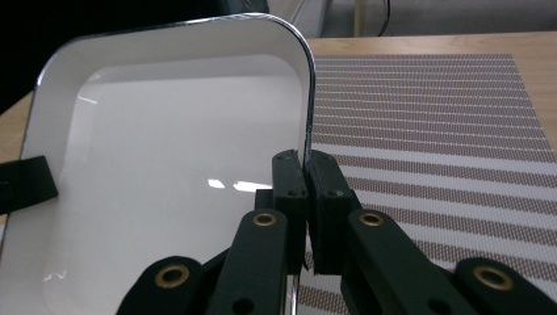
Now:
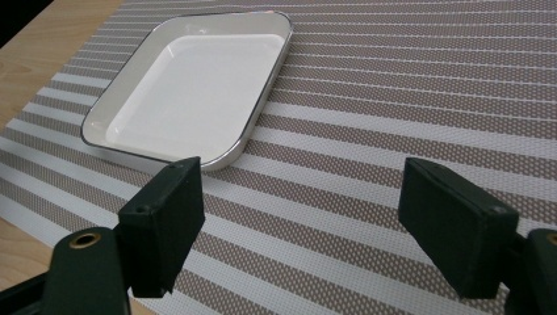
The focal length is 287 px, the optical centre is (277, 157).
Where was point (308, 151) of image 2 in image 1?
[379, 179]
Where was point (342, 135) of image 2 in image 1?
[403, 166]
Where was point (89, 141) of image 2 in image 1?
hidden
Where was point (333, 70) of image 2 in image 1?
[377, 119]
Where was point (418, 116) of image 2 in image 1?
[456, 149]
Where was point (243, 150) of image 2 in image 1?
hidden
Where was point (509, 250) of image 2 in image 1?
on the gripper
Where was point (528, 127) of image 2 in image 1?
[534, 154]
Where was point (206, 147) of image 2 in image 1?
hidden
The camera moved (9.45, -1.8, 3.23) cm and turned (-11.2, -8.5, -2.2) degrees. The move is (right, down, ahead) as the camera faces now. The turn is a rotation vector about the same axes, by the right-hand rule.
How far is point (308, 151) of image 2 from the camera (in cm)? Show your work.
Same point in image 1: (379, 179)
Lens distortion: small
Corrected for the turn = (379, 179) rotated by (11.2, 8.5, 2.2) degrees = (431, 127)
Parallax in x = 431 - 308 = 123 px
Pixels from centre = 431 - 277 = 154 px
Depth = (focal length × move right - pixels from centre × move ahead) / parallax = (287 × 9.45 - 154 × 3.23) / 123 = (2712.15 - 497.42) / 123 = 2214.73 / 123 = 18.0 cm
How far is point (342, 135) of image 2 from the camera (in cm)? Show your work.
Same point in image 1: (403, 166)
Lens distortion: small
Corrected for the turn = (403, 166) rotated by (11.2, 8.5, 2.2) degrees = (460, 114)
Parallax in x = 460 - 342 = 118 px
Pixels from centre = 460 - 277 = 183 px
Depth = (focal length × move right - pixels from centre × move ahead) / parallax = (287 × 9.45 - 183 × 3.23) / 118 = (2712.15 - 591.09) / 118 = 2121.06 / 118 = 18.0 cm
